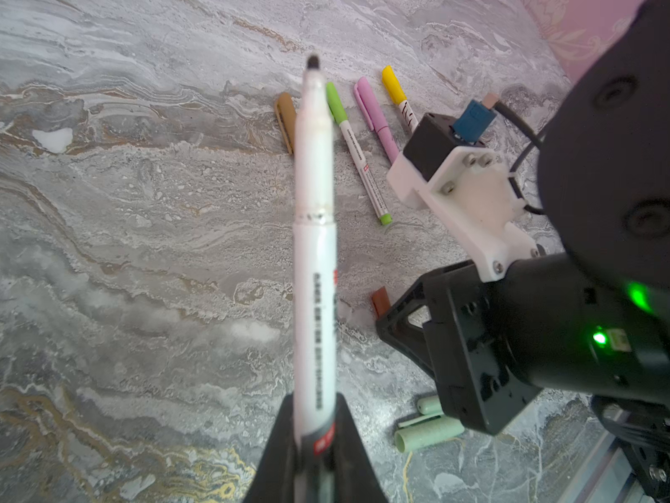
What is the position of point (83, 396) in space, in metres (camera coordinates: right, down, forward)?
(-0.139, 0.075, 0.148)

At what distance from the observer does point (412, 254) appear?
269 mm

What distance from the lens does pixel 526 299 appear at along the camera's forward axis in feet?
0.422

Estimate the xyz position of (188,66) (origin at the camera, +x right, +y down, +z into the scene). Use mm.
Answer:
(-124, -145, 228)

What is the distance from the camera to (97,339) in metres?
0.156

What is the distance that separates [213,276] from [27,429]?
0.378 ft

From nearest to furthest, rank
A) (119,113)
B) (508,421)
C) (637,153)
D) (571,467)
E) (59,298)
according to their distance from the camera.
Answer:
1. (637,153)
2. (508,421)
3. (59,298)
4. (119,113)
5. (571,467)

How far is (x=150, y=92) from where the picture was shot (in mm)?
209

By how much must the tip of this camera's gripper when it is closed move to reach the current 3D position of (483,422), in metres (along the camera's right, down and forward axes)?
(0.070, 0.018, 0.031)

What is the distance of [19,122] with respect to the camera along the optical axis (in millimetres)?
168

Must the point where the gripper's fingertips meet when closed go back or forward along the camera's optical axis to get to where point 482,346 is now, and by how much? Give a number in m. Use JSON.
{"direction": "forward", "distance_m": 0.039}

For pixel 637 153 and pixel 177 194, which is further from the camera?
pixel 177 194

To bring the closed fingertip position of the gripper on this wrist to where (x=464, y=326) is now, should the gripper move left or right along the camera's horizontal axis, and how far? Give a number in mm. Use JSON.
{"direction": "right", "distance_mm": 64}

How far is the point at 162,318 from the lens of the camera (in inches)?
6.79

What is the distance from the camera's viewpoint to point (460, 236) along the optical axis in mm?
148

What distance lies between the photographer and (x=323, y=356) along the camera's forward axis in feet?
0.213

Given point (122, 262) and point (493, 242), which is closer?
point (493, 242)

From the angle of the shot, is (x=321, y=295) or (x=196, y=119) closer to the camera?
(x=321, y=295)

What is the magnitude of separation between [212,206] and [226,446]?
0.148m

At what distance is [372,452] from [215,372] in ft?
0.403

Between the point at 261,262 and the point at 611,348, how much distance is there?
18.4 cm

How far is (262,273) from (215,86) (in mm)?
157

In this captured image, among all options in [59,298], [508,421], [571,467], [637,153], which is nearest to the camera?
[637,153]

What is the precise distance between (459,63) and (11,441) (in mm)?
538

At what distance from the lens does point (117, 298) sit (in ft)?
0.543

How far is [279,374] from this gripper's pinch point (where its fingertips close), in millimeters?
107

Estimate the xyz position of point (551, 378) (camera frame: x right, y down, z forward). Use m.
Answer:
(0.089, 0.049, 0.123)
